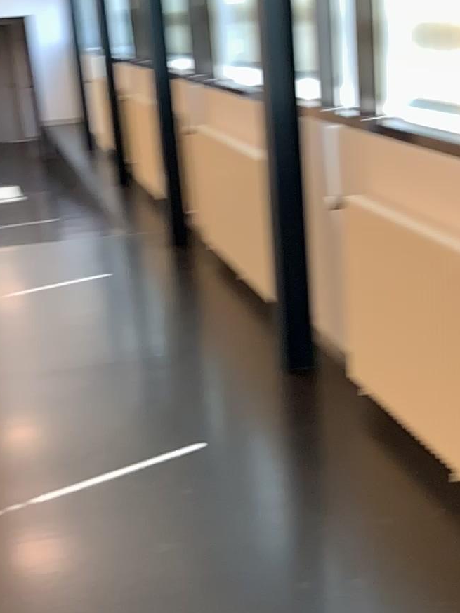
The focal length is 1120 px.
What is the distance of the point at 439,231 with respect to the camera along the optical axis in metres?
3.81

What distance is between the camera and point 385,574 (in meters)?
3.14

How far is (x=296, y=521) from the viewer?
353 cm

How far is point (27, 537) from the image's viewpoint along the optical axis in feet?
11.7

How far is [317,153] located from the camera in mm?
4970

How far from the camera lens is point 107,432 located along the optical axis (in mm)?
4448

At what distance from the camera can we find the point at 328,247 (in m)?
5.03

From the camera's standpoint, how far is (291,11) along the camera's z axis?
4.87m

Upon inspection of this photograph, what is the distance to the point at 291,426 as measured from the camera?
4.37m
